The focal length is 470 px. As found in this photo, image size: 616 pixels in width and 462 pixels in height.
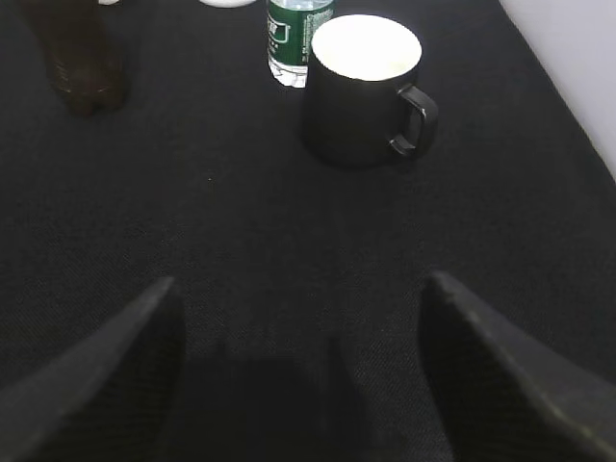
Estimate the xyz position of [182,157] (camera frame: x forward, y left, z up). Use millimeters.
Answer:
(378, 102, 45)

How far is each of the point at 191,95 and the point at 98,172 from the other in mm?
111

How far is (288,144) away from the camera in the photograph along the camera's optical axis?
1.281 ft

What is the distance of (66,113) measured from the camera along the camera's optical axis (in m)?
0.404

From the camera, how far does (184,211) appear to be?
1.129 ft

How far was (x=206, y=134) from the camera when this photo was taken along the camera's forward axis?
39.5 cm

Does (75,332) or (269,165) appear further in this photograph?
(269,165)

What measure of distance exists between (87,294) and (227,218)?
10.2 centimetres

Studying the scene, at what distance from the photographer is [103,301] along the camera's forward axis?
0.976 ft

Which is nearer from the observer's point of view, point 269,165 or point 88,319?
point 88,319

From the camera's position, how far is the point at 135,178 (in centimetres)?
36.1

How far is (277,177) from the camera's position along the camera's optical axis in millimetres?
367

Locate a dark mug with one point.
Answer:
[361, 87]

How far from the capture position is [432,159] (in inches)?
15.22

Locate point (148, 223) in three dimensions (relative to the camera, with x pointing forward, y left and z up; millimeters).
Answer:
(336, 114, -7)

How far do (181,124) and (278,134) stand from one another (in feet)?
0.271

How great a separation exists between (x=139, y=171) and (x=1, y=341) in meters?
0.146
